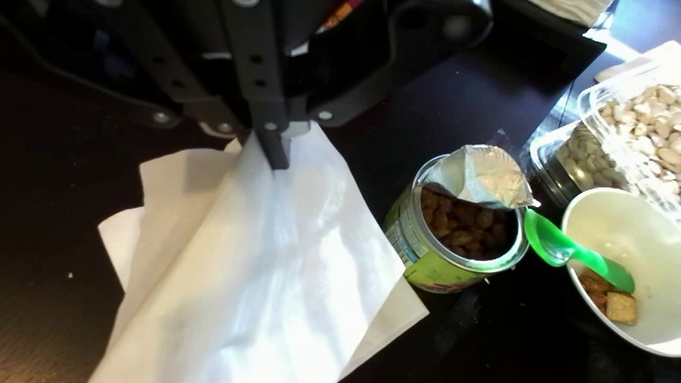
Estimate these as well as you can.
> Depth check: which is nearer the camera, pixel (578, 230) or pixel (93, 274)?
Pixel (93, 274).
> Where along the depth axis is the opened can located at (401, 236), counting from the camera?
27.2 centimeters.
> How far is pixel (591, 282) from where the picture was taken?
30.7 centimeters.
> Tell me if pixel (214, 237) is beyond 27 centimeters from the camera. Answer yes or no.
No.
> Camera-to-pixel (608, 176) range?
34.3 centimeters.
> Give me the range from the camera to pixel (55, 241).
25.3 centimeters.
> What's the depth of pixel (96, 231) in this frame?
26.2 centimeters.
